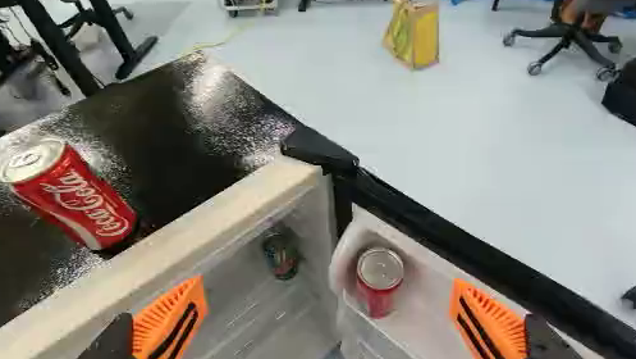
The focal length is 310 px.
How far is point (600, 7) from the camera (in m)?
1.640
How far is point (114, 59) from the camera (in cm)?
227.7
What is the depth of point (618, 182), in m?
1.326
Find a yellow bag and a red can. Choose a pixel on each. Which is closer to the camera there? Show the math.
Yellow bag: pixel (411, 39), depth ≈ 187.0 cm
Red can: pixel (50, 177), depth ≈ 23.9 cm
Depths: 23.9 < 187.0
Closer to the camera: red can
